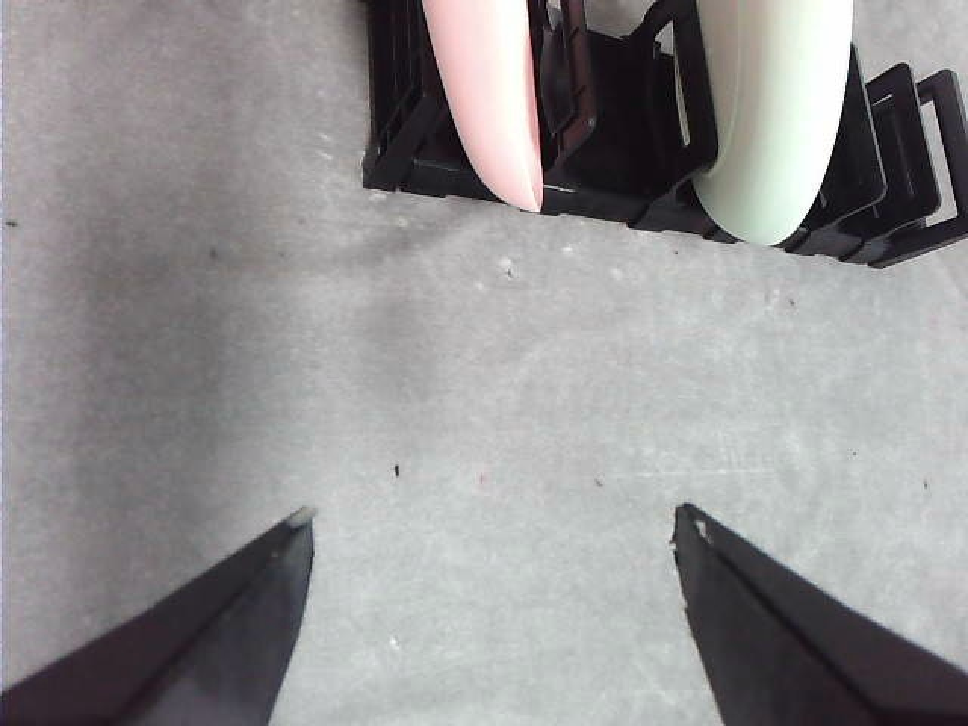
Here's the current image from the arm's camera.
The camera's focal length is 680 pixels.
**Question:** Give a pixel on the rack, and its distance along the optical axis in cm.
**Answer:** (605, 136), 39.6cm

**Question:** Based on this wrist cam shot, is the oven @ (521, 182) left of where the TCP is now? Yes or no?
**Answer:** I'd need a view that shows the oven, and this one doesn't.

